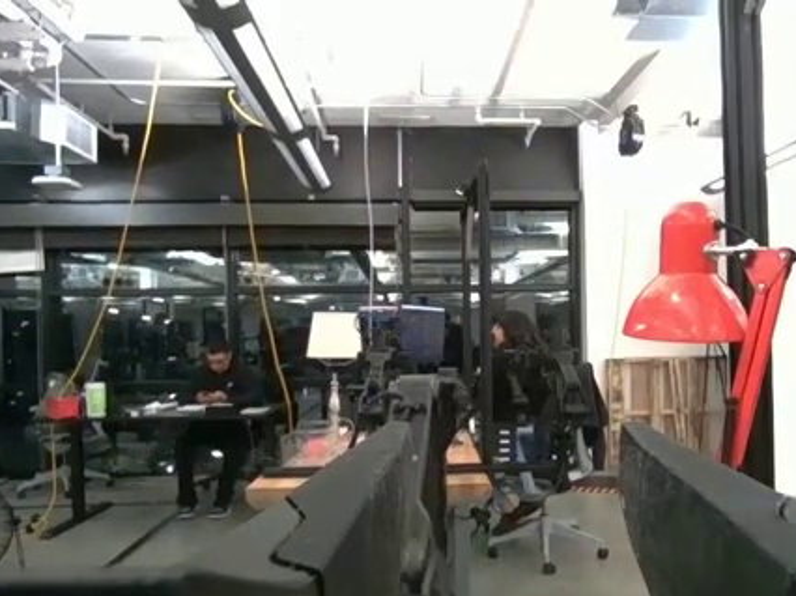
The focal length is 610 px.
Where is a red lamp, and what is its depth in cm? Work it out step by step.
Position in the image: (686, 311)
Opposite edges: (628, 312), (769, 349)
Size in the image = sqrt((769 - 628)^2 + (349 - 312)^2) = 146 px
Actual size ≈ 13.4 cm
Depth = focal length * actual size / size in the image = 610 * 13.4 / 146 = 56.0 cm
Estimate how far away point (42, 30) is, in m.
3.534
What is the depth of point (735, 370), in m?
0.616
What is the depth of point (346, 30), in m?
3.608
